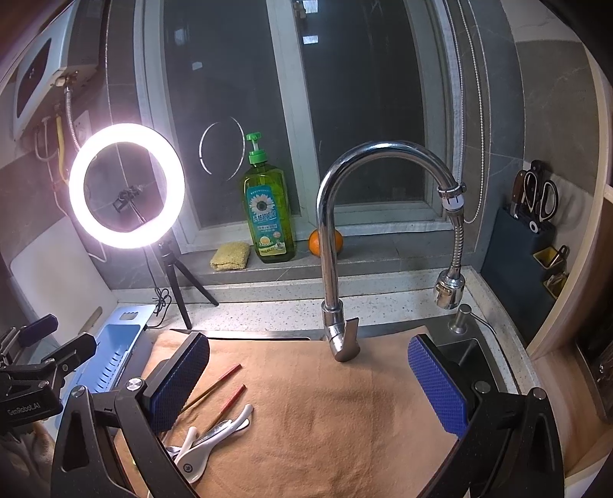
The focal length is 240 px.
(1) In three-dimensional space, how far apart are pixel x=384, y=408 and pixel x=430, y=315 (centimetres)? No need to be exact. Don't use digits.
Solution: twenty-five centimetres
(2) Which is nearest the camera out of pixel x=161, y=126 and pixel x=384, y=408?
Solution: pixel x=384, y=408
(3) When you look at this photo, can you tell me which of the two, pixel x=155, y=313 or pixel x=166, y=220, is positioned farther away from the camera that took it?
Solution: pixel x=155, y=313
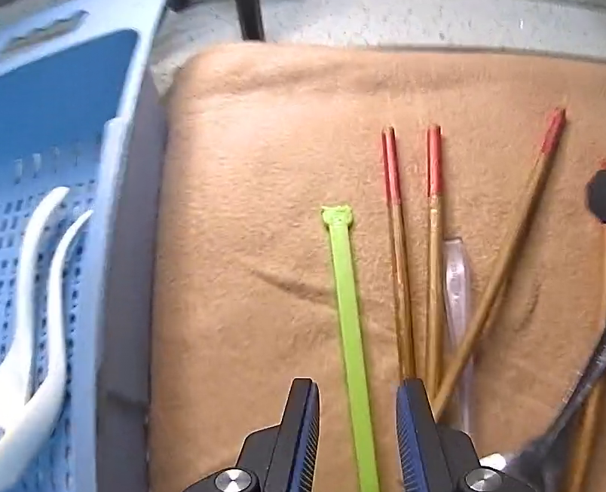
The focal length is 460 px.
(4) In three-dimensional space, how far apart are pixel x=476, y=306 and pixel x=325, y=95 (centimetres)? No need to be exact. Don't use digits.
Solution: fourteen centimetres
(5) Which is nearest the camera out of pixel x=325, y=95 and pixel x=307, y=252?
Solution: pixel x=307, y=252
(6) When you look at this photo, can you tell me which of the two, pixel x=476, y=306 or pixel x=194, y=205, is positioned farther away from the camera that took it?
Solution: pixel x=194, y=205
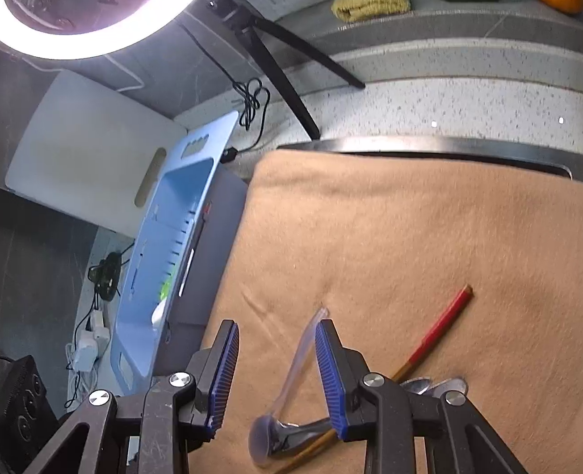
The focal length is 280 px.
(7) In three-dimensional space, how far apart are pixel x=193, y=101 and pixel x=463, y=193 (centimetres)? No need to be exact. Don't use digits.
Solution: fifty-one centimetres
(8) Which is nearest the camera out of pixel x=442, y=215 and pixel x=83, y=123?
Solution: pixel x=442, y=215
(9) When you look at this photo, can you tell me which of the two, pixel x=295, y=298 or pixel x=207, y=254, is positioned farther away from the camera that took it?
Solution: pixel x=207, y=254
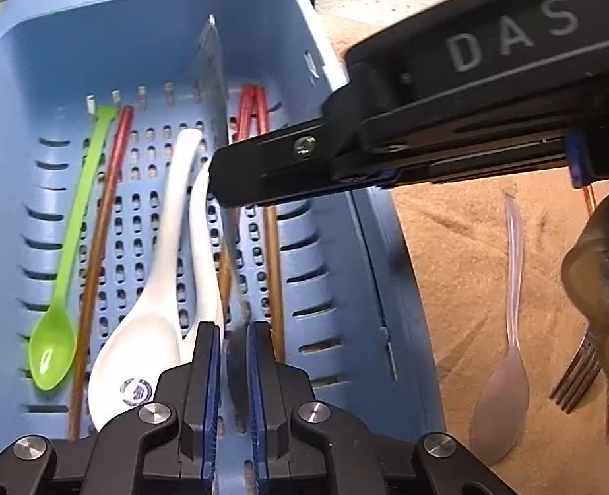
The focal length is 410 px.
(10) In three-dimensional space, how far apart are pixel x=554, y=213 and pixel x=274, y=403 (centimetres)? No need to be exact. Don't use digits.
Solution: twenty-four centimetres
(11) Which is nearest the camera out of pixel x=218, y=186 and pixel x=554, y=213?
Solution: pixel x=218, y=186
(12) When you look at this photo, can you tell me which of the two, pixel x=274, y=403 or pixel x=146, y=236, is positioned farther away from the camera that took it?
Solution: pixel x=146, y=236
